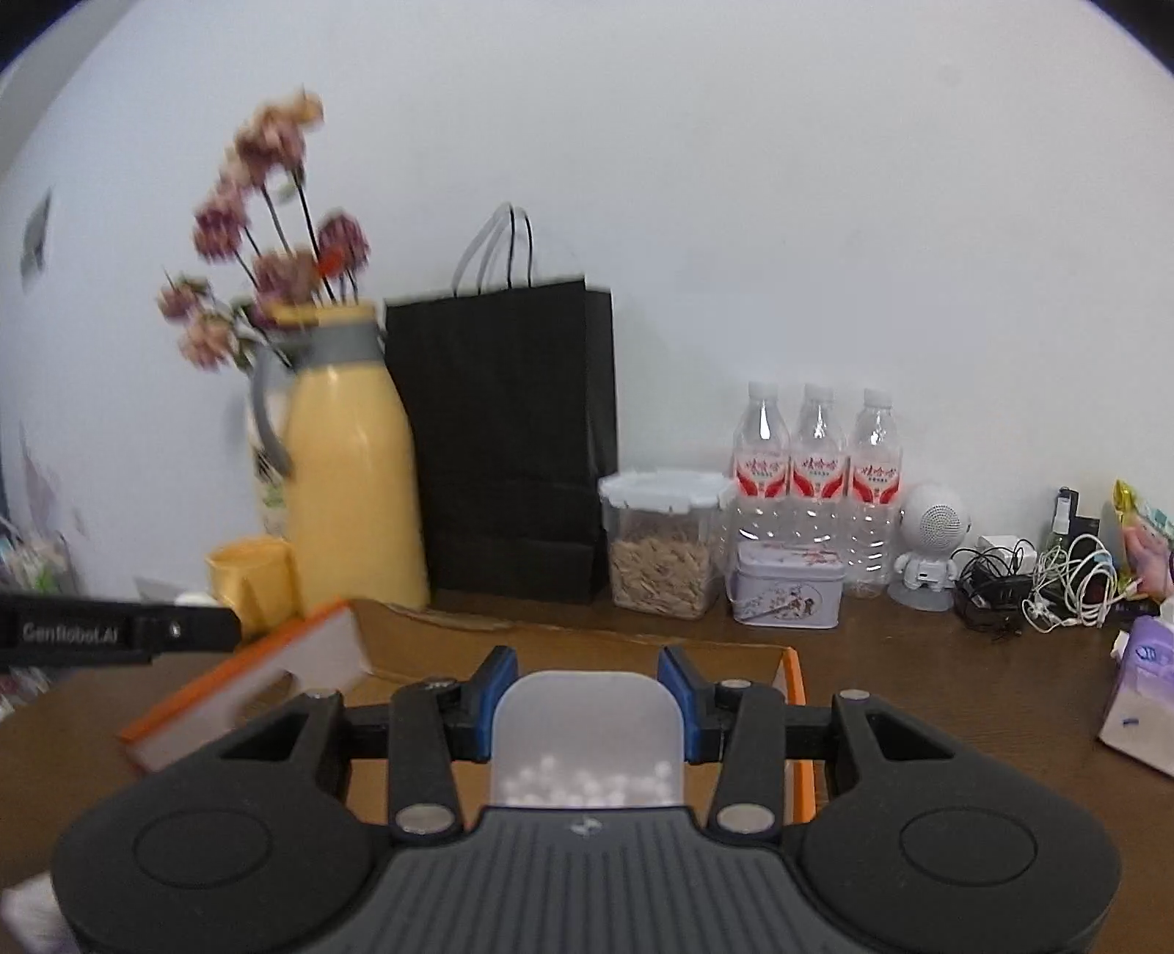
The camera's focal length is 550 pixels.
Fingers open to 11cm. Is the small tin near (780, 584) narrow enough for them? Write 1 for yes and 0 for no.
1

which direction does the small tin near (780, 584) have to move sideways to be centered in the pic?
Left.

